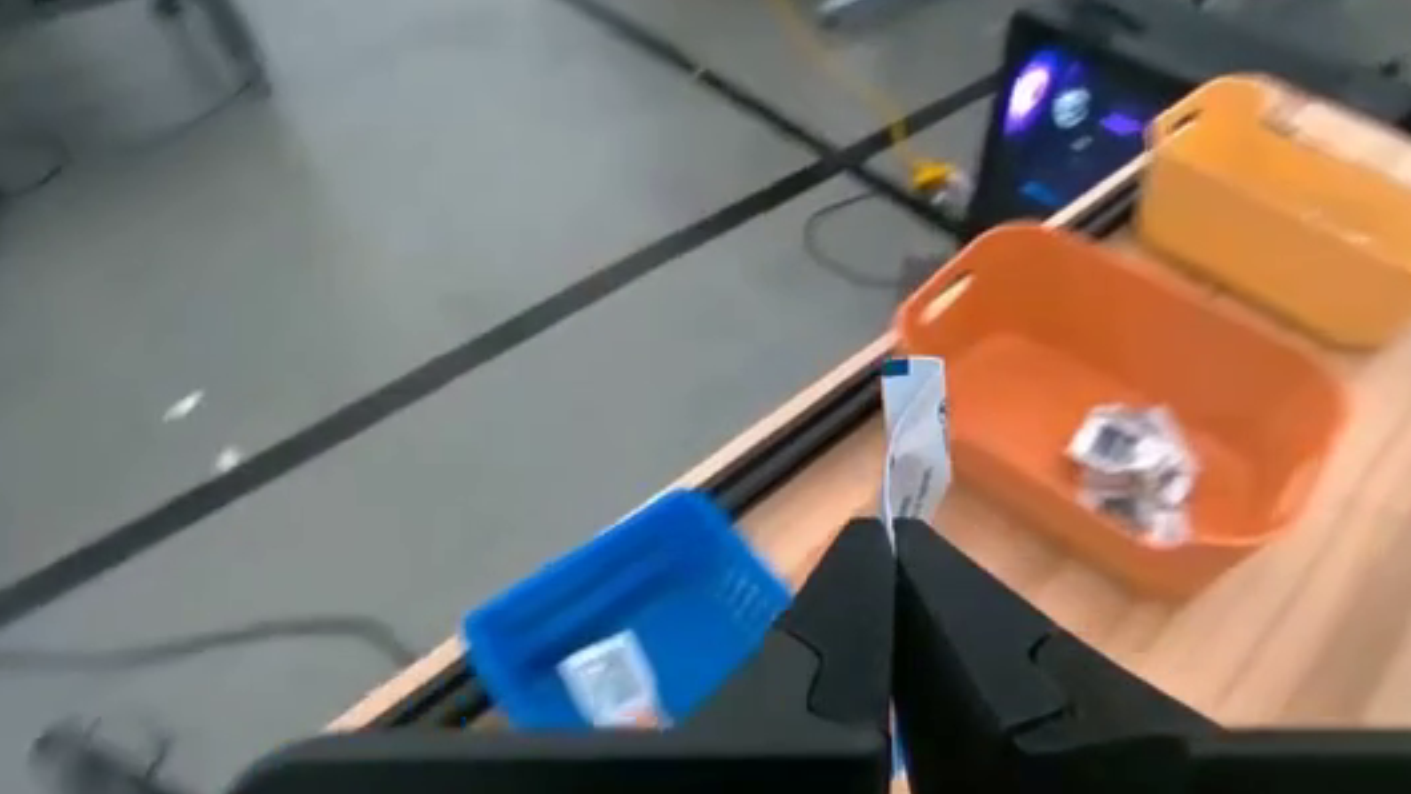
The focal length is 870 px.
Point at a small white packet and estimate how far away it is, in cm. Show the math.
Pixel: (608, 672)
Opposite edges: (578, 708), (653, 674)
Apparent size = √((653 − 578)² + (708 − 674)²) = 82 px
Real size ≈ 3.4 cm
Distance from the camera = focal length × real size / apparent size = 870 × 3.4 / 82 = 36.1 cm
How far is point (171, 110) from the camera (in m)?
2.092
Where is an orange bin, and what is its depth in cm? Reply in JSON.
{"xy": [1068, 329], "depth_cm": 50.9}
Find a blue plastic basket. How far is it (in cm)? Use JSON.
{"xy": [666, 579], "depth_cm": 40.2}
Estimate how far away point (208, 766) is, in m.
1.130
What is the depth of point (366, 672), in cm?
122.3
